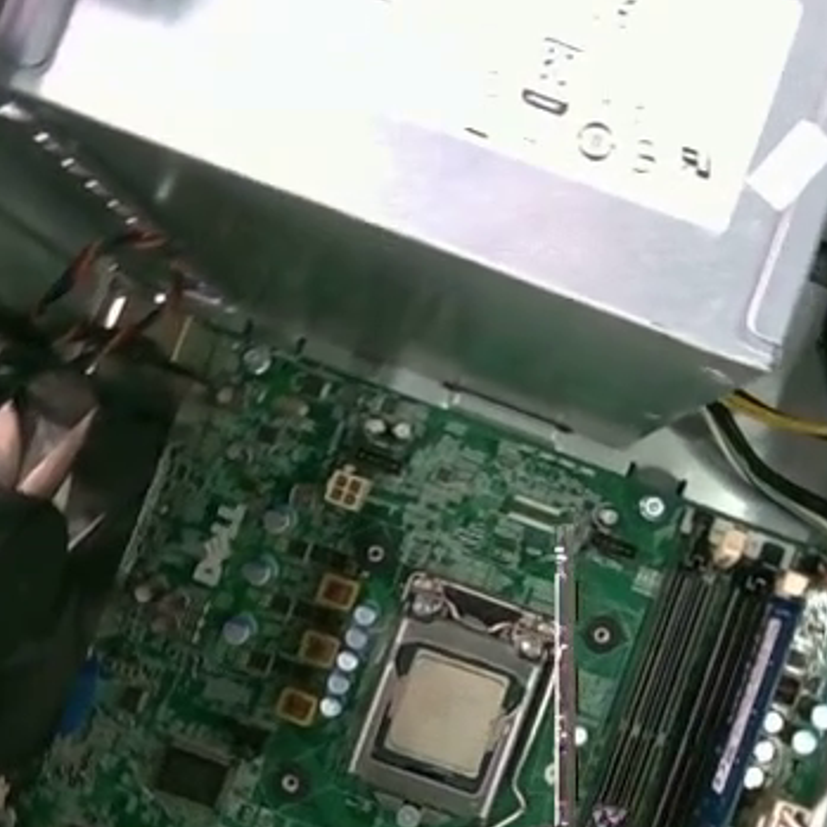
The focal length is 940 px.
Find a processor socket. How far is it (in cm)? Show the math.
Pixel: (465, 667)
Edges: (423, 804), (489, 597)
Size in pixels = √((489 - 423)² + (804 - 597)²) = 217 px
Real size ≈ 6.6 cm
Distance from the camera = focal length · real size / size in pixels = 940 · 6.6 / 217 = 28.6 cm
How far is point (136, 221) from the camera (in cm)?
21.6
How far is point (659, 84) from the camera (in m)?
0.158
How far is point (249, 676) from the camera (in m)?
0.290
